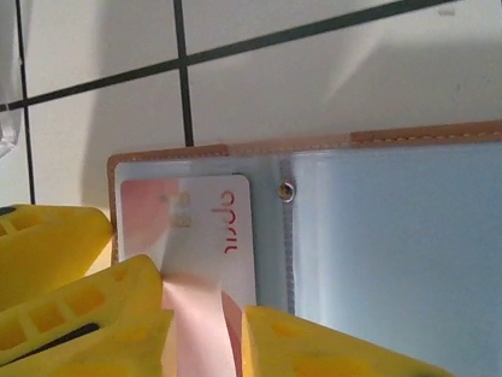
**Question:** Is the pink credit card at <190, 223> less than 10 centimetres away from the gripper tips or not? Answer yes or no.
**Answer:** Yes.

